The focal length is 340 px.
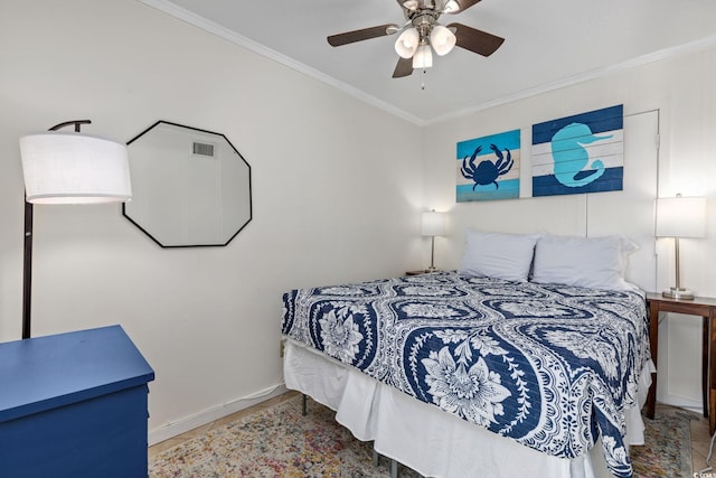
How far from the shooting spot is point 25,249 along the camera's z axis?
1.31 meters

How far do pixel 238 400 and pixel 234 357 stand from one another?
30 cm

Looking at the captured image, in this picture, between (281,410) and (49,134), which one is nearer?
(49,134)

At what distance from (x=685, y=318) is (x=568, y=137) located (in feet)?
5.38

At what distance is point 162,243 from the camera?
6.68 feet

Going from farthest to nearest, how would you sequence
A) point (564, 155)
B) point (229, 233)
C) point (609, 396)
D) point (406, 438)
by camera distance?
point (564, 155) > point (229, 233) > point (406, 438) > point (609, 396)

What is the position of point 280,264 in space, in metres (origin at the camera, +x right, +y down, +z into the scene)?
(-0.60, 0.20, 2.63)

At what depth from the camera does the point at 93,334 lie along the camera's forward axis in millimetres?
1349

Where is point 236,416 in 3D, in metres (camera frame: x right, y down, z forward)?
(-0.82, 1.20, 2.30)

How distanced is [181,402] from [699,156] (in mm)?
3894

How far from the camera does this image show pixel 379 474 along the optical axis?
1727 mm

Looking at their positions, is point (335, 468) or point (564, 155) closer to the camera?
point (335, 468)

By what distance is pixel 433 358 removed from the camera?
4.50ft

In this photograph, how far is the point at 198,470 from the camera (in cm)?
175

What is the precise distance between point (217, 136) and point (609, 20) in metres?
2.63

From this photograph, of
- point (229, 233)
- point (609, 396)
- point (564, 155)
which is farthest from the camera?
point (564, 155)

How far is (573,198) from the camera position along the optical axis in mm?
2988

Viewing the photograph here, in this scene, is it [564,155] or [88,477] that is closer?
[88,477]

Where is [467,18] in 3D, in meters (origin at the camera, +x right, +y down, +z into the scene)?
(0.69, -1.39, 2.13)

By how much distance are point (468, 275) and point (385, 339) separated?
1761mm

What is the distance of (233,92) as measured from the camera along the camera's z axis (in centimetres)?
236

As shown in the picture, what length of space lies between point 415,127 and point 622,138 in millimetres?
1990

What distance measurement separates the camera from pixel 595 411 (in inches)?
41.4
